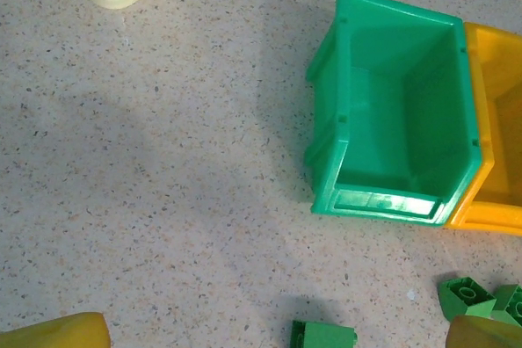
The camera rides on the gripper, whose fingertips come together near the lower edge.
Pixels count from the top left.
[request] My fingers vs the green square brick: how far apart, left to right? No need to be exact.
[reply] right by 33 mm
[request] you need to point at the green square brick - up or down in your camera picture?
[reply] down
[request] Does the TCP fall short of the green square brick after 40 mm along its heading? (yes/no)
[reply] yes
